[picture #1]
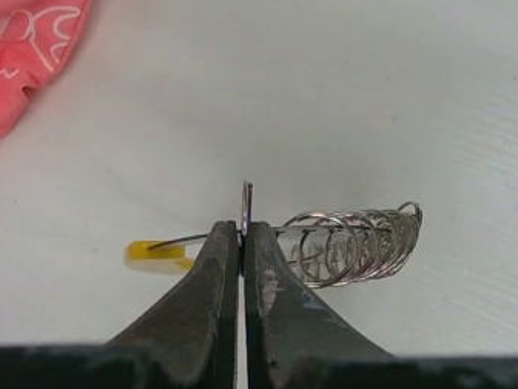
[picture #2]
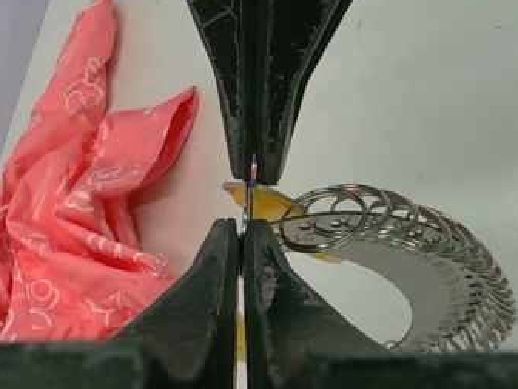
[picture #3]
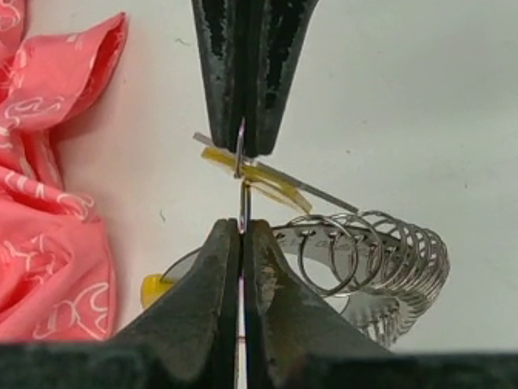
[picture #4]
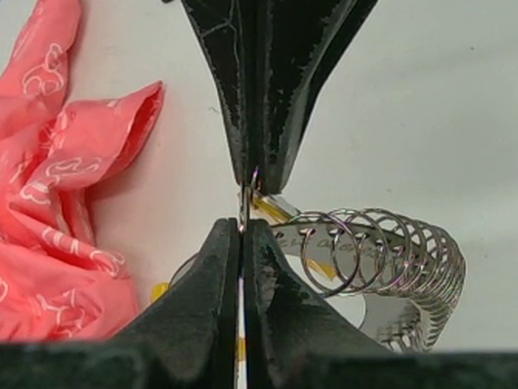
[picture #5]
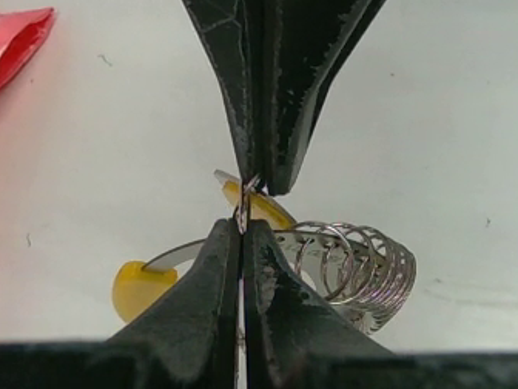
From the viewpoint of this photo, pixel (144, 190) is 0.365 m away.
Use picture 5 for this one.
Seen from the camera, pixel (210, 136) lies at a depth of 0.370 m.
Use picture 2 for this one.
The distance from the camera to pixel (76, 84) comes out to 0.595 m.
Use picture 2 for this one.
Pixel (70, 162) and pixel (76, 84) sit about 0.105 m from each other.
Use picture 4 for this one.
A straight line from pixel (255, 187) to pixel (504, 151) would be 0.240 m long.
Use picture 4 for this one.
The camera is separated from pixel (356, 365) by 0.034 m.
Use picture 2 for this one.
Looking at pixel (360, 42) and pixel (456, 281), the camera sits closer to pixel (456, 281).
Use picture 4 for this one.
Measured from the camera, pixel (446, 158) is 0.362 m away.
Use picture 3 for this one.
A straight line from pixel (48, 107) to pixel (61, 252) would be 0.109 m long.
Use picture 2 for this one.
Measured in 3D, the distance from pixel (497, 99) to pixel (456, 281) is 0.215 m.
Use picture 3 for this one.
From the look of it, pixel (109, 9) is 0.504 m from the camera.
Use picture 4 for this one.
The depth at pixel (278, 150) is 0.139 m.
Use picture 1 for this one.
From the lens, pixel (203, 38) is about 0.323 m away.
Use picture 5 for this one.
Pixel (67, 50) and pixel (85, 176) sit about 0.111 m from each other.
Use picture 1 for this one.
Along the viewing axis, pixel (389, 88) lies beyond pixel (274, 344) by 0.220 m.
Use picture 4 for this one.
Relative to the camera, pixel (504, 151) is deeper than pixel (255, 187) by 0.192 m.
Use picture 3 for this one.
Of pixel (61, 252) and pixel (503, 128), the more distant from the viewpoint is pixel (61, 252).
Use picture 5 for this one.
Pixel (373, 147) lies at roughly 0.339 m from the camera.
